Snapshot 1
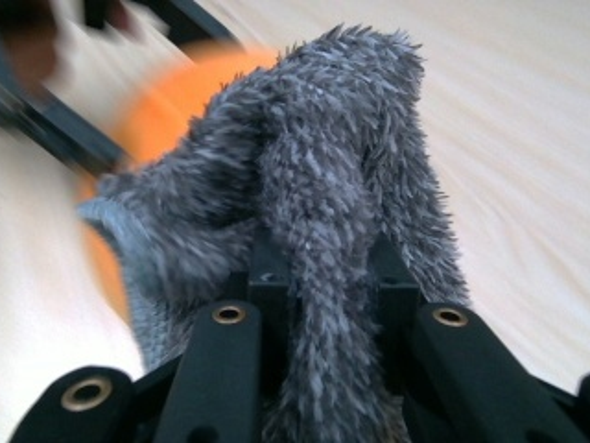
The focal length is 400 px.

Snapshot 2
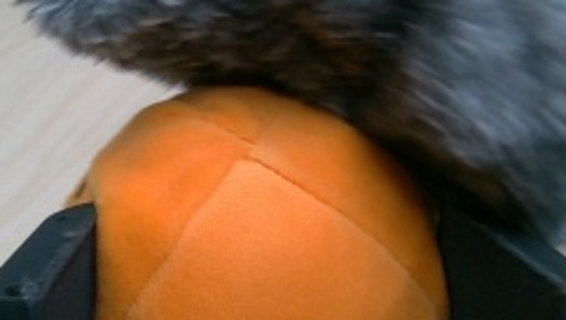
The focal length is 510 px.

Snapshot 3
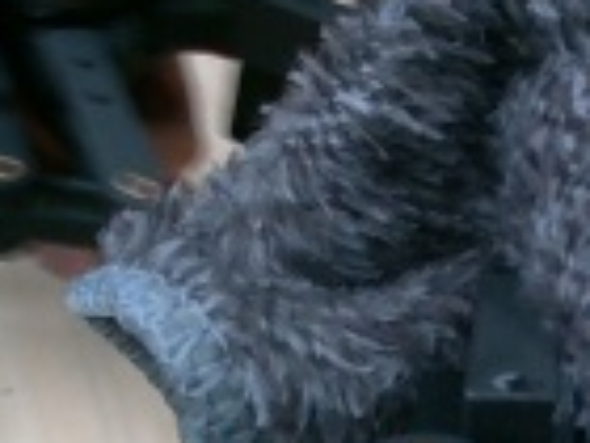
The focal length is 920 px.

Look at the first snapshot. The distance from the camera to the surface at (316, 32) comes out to 35cm.
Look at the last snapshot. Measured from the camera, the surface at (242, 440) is 10cm away.
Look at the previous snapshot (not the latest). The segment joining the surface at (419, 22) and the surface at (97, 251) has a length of 7cm.
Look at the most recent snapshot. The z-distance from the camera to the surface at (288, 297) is 10cm.
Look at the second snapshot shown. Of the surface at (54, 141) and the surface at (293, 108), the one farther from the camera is the surface at (54, 141).
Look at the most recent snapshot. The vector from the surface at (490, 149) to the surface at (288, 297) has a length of 3cm.
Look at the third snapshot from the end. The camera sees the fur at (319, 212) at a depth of 8cm.
